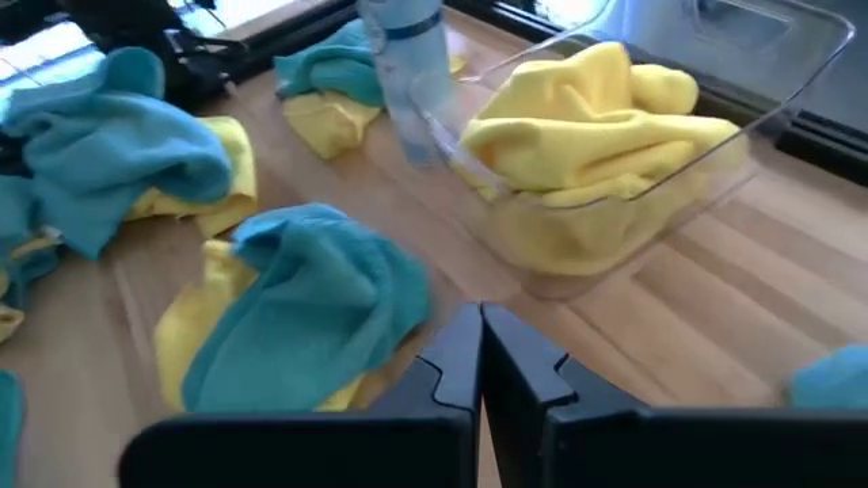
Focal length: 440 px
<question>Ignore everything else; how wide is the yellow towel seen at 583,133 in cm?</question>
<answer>20.8 centimetres.</answer>
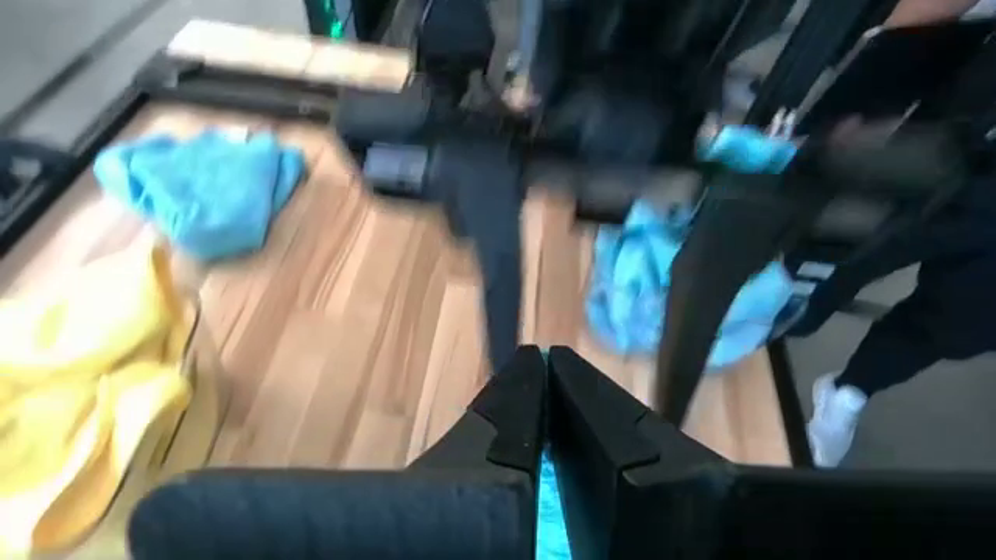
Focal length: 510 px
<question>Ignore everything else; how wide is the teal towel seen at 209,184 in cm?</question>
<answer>17.7 centimetres.</answer>
